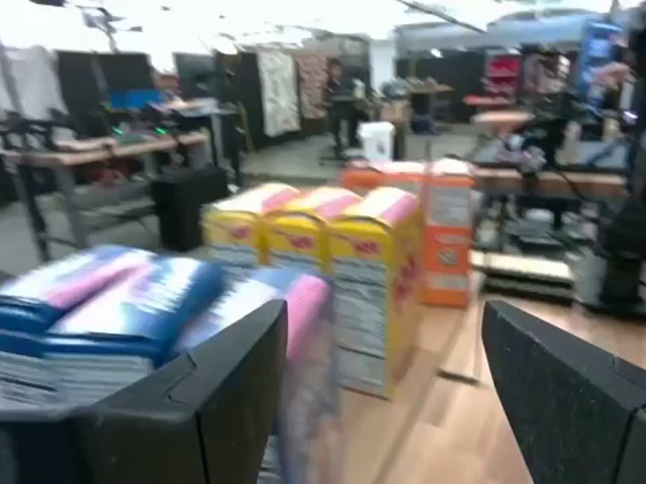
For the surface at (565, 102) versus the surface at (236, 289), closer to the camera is the surface at (236, 289).
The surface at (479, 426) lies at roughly forty-five centimetres from the camera.
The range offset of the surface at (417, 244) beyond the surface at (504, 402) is twenty-two centimetres.
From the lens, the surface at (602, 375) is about six centimetres away.
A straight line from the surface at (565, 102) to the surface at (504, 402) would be one hundred eighty-six centimetres long.
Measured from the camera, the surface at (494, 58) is four hundred eighty-three centimetres away.
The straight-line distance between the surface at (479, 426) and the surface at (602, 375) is forty-four centimetres.
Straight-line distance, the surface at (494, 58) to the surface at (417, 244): five hundred thirty-two centimetres.
